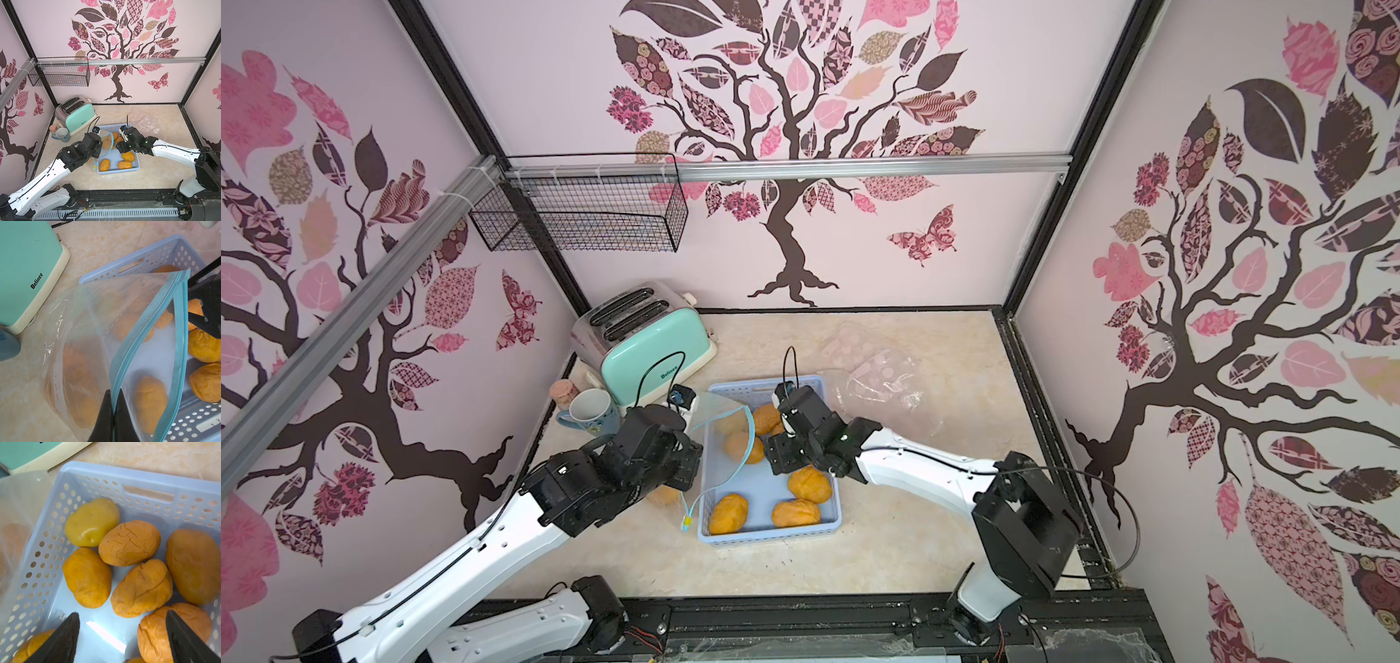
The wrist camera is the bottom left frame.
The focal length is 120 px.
<question>Please report the left/right offset of the potatoes seen at (x=130, y=543) from the gripper.</question>
<answer>From here, 0.8 cm right.</answer>
<question>How far should the end effector advance along its axis to be level with the potatoes seen at (x=130, y=543)?</question>
<answer>It's 8.2 cm.</answer>
<question>Would the jaws have to travel up or down in the wrist-cam image to be aimed directly at the potatoes seen at (x=130, y=543)?</question>
<answer>Move the hand up.</answer>
